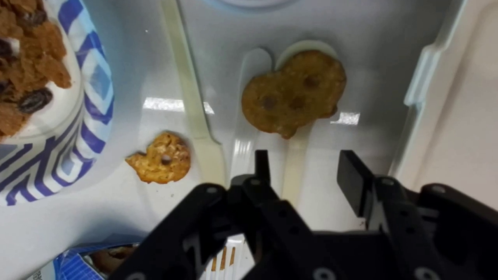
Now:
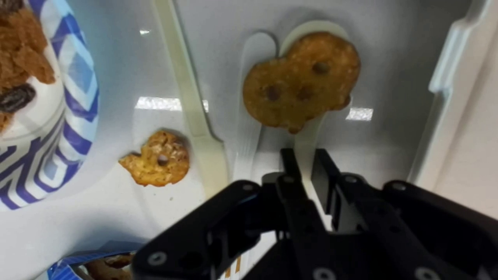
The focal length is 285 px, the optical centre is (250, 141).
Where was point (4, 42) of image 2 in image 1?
[28, 51]
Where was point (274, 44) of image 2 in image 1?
[270, 60]
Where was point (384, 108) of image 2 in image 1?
[368, 117]
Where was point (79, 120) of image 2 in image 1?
[96, 123]
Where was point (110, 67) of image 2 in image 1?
[122, 75]
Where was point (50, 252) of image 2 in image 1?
[56, 243]
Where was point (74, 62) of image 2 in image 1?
[95, 72]
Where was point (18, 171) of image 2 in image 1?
[35, 167]
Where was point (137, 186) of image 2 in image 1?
[141, 183]
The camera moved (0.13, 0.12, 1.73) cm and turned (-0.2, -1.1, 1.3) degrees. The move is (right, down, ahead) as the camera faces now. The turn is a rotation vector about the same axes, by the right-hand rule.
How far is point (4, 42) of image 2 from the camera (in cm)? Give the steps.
Match in image 1: (28, 51)
Lens distortion: small
Without the rotation = (28, 51) rotated by (0.2, 1.1, -1.3) degrees = (34, 56)
Disparity in x = 34 - 4 = 30 px
Pixels from centre = 34 - 250 = -216 px
Depth = (focal length · move right - pixels from centre · move ahead) / disparity = (285 · 0.13 - (-216) · 1.73) / 30 = (37.05 - (-373.68)) / 30 = 410.73 / 30 = 13.7 cm
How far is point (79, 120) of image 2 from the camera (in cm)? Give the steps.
Match in image 1: (96, 123)
Lens distortion: small
Without the rotation = (96, 123) rotated by (0.2, 1.1, -1.3) degrees = (103, 126)
Disparity in x = 103 - 79 = 24 px
Pixels from centre = 103 - 250 = -147 px
Depth = (focal length · move right - pixels from centre · move ahead) / disparity = (285 · 0.13 - (-147) · 1.73) / 24 = (37.05 - (-254.31)) / 24 = 291.36 / 24 = 12.1 cm
